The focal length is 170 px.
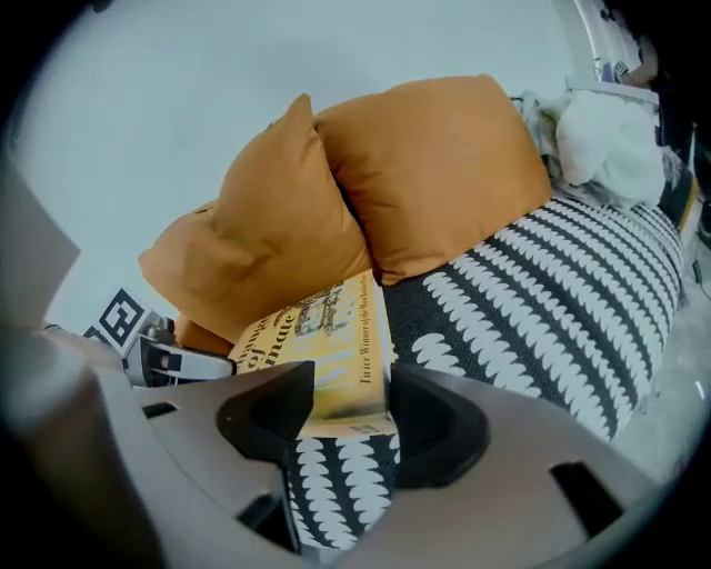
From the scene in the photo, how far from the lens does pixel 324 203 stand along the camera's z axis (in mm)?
220

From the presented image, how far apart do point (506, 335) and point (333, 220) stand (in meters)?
0.280

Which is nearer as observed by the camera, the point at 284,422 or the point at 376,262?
the point at 284,422

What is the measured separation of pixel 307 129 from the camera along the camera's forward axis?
0.589ft

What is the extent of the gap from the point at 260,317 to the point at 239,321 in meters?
0.066

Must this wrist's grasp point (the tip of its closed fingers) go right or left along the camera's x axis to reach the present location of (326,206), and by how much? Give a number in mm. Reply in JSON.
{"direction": "left", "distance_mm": 36}

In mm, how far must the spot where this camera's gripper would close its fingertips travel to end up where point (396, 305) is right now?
184

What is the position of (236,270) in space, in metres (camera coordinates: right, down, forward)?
(-0.190, -0.019, 0.230)

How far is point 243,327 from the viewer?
32.8cm

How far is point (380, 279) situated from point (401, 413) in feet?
0.867

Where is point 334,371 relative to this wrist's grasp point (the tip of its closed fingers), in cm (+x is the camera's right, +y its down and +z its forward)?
(-0.7, 0.4, -0.7)

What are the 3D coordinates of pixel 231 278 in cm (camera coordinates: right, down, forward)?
(-20.5, -0.7, 23.7)

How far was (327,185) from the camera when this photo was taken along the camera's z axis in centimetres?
21.4

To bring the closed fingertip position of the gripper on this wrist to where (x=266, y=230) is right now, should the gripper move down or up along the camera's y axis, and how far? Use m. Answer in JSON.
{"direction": "up", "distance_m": 0.125}

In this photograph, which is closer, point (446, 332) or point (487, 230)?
point (446, 332)

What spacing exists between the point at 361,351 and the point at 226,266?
0.254 metres

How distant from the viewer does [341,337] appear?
0.374 ft

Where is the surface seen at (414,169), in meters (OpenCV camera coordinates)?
(0.089, -0.174, 0.221)

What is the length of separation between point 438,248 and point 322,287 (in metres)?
0.211

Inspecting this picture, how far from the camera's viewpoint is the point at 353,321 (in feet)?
0.390

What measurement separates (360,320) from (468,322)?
17.1cm

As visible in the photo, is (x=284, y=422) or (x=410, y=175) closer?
(x=284, y=422)

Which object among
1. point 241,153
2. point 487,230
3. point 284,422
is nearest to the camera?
point 284,422

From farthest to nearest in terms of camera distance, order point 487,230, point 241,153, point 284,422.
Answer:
point 487,230, point 241,153, point 284,422

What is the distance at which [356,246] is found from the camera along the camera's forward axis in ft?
0.915

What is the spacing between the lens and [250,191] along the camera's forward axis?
7.45 inches

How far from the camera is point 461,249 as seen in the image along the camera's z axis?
0.900 feet
